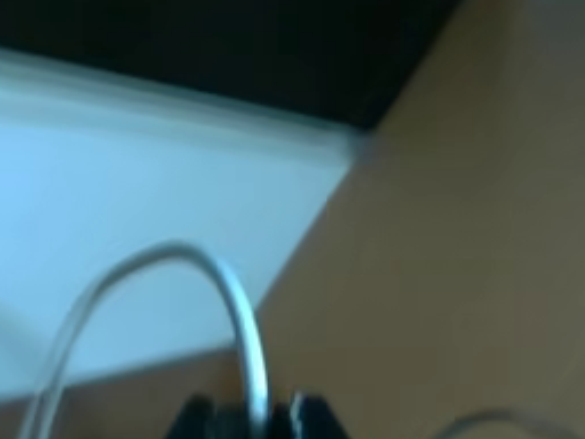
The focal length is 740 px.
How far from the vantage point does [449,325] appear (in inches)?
41.06

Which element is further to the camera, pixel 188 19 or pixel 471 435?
pixel 471 435

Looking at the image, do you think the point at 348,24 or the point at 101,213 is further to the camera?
the point at 348,24

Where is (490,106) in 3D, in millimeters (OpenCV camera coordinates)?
(266, -154, 1010)

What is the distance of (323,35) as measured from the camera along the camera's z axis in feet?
3.112

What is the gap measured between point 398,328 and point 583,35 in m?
0.466

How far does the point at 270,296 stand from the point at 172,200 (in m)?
0.391

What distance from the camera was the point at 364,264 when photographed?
1.101m

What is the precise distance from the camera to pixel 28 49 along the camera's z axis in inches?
24.55

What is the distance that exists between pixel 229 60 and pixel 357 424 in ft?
1.898

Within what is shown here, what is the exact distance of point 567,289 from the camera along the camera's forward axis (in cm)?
97.0

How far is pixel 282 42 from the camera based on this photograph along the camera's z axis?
2.925 ft

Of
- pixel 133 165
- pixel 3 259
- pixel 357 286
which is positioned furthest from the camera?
pixel 357 286

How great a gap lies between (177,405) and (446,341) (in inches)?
14.88

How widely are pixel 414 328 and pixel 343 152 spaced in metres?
0.268

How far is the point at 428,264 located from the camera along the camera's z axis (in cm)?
105.5

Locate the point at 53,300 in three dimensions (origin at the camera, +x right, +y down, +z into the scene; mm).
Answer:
(-254, 85, 783)

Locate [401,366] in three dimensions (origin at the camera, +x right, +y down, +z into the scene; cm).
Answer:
(15.2, 20.8, 107.8)

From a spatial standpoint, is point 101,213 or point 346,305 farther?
point 346,305

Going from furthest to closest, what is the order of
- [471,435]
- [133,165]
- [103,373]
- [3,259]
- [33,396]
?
[471,435]
[103,373]
[33,396]
[133,165]
[3,259]

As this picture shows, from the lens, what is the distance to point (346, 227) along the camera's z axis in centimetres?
111.4

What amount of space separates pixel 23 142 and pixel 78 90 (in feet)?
0.239

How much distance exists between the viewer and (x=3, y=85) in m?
0.566
